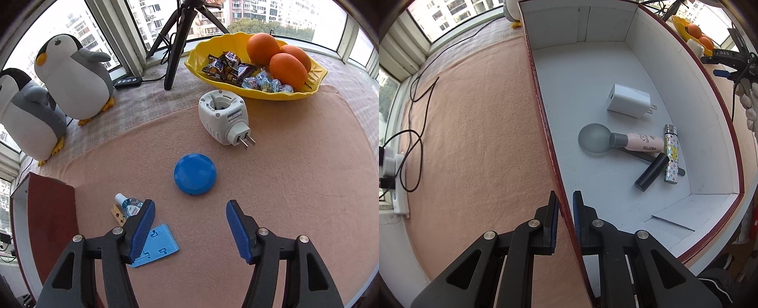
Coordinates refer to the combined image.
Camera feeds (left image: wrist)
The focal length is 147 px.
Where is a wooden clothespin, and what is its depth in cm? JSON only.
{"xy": [117, 214], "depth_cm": 17.0}
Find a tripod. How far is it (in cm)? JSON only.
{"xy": [176, 42], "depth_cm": 17.8}
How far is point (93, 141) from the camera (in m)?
0.236
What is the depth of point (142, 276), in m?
0.147
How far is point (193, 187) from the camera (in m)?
0.165
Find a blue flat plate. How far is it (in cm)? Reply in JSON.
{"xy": [157, 246], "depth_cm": 15.3}
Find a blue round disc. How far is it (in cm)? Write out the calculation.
Location: (194, 174)
Opposite edges: (174, 167), (215, 181)
Size in pixels = √((215 − 174)² + (181 − 167)²) = 43 px
Real size ≈ 5.1 cm
Distance = focal length × real size ÷ size in pixels = 147 × 5.1 ÷ 43 = 17.4 cm
